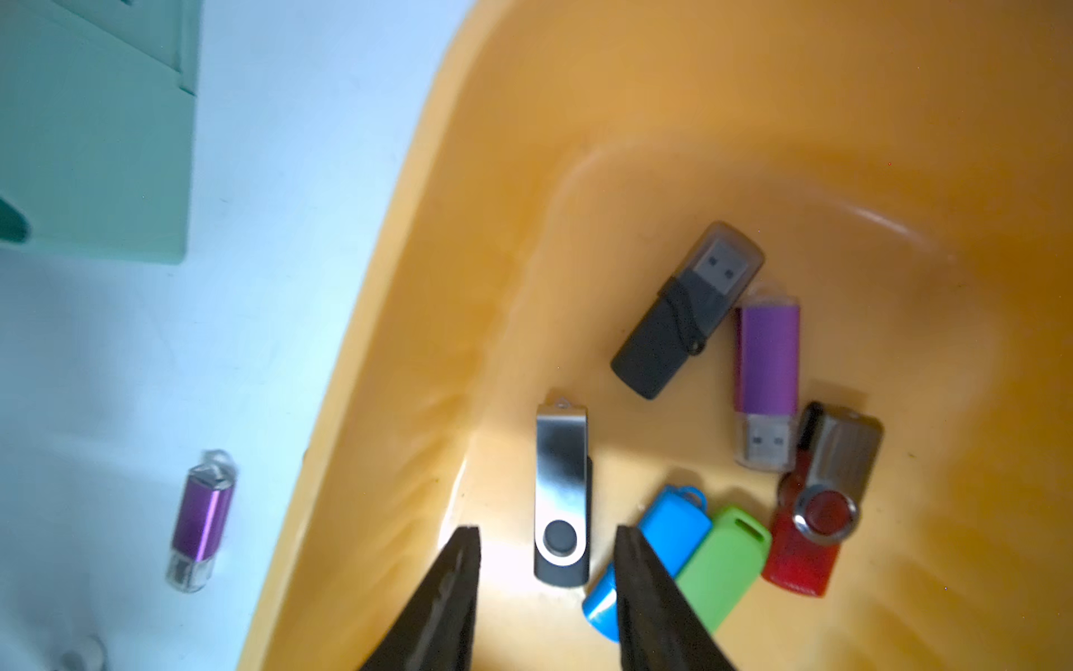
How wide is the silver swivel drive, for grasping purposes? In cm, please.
1.9
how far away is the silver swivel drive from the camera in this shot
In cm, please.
12.4
